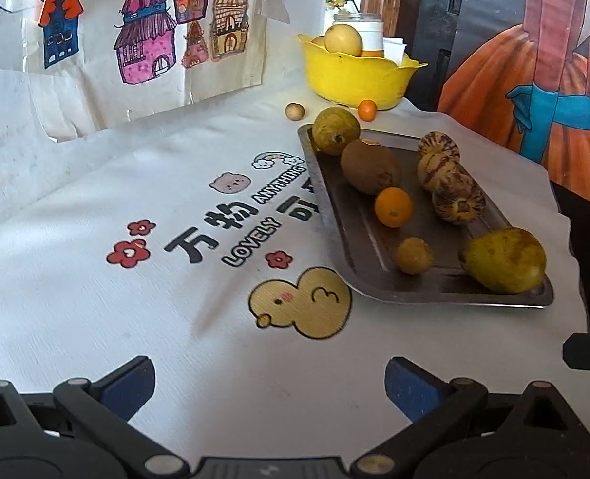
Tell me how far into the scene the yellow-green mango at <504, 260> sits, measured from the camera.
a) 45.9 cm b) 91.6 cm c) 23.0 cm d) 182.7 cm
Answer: c) 23.0 cm
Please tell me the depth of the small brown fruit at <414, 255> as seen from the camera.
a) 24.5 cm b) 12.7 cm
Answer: a) 24.5 cm
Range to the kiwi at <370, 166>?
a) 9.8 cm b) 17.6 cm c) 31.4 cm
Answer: c) 31.4 cm
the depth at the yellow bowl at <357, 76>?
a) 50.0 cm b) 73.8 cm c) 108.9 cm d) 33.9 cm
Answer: a) 50.0 cm
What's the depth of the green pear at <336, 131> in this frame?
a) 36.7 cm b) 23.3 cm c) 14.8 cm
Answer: a) 36.7 cm
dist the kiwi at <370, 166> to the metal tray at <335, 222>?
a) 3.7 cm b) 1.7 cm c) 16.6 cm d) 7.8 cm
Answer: d) 7.8 cm
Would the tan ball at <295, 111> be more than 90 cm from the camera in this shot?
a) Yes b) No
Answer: b) No
